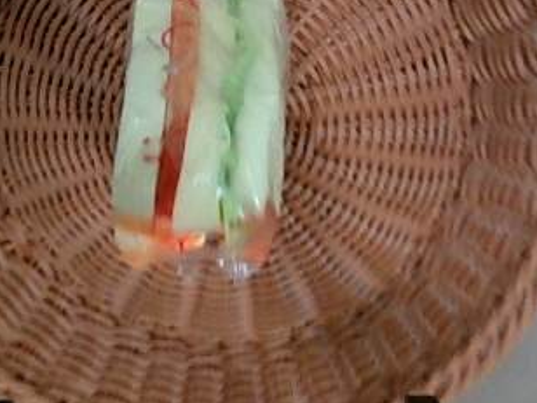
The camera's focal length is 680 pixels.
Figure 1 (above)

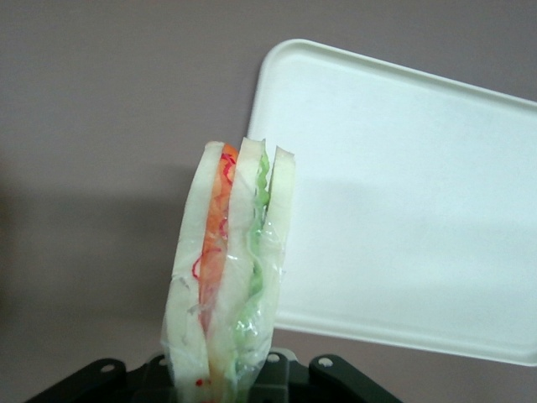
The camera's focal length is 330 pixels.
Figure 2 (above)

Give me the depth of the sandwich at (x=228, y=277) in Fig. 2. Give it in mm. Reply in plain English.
106 millimeters from the camera.
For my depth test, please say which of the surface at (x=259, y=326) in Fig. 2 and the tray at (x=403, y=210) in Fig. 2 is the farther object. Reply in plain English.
The tray at (x=403, y=210) in Fig. 2 sits farther back.
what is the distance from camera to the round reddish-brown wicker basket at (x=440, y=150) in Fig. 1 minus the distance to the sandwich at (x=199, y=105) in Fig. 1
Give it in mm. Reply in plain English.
55 millimeters behind.
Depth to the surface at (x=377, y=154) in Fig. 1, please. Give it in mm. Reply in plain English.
It's roughly 299 millimeters from the lens.
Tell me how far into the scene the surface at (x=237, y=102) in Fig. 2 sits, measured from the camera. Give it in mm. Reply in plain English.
302 millimeters from the camera.
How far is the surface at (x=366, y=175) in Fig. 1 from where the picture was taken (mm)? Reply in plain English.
Roughly 303 millimeters.
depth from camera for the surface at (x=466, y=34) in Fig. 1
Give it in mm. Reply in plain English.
Roughly 279 millimeters.
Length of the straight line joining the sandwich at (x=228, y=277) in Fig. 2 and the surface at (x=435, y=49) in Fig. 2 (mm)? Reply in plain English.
I get 326 millimeters.
